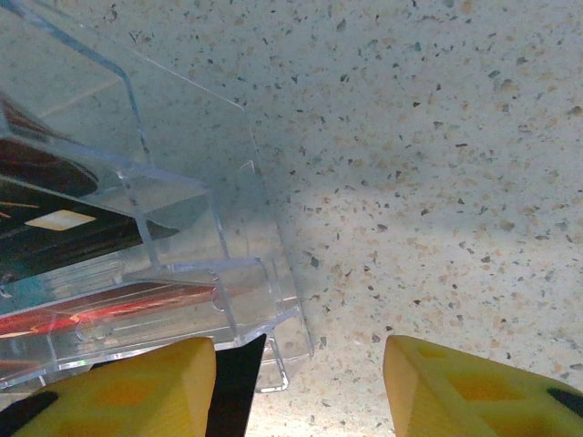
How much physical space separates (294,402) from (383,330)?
0.161ft

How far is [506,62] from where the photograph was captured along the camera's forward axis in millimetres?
114

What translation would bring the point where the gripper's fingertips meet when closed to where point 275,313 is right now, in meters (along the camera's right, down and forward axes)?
(-0.008, 0.000, 0.043)

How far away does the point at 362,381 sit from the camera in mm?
138

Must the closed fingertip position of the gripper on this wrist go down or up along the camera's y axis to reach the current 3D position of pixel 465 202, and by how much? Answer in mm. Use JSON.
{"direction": "up", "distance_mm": 41}

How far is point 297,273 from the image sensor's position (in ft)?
0.458

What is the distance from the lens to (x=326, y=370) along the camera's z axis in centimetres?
14.1

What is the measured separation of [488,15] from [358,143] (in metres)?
0.057

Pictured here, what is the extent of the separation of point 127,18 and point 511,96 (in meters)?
0.150

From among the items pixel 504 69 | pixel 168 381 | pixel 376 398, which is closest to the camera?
pixel 168 381

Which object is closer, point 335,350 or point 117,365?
point 117,365

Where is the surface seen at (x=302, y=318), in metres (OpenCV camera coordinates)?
(0.004, 0.038, 0.141)

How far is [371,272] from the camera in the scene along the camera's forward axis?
0.132 m

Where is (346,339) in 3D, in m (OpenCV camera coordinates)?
(0.021, 0.045, 0.138)

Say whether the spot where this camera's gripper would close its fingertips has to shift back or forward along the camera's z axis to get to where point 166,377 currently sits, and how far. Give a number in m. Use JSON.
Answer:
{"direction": "back", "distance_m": 0.024}

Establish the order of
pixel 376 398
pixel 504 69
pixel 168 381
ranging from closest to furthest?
pixel 168 381, pixel 504 69, pixel 376 398

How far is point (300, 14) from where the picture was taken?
0.129 metres

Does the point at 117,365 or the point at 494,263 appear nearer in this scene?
the point at 117,365

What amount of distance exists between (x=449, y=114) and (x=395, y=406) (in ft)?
0.303

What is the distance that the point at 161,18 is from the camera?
0.467 feet

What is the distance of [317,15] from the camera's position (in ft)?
0.417

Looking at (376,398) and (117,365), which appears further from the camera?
(376,398)

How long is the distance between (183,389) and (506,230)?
0.110 m

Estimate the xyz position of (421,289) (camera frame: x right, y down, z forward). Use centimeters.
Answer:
(4.6, 2.5, 12.9)

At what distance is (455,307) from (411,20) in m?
0.100

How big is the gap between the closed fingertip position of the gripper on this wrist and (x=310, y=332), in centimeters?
4.9

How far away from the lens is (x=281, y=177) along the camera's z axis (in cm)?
13.7
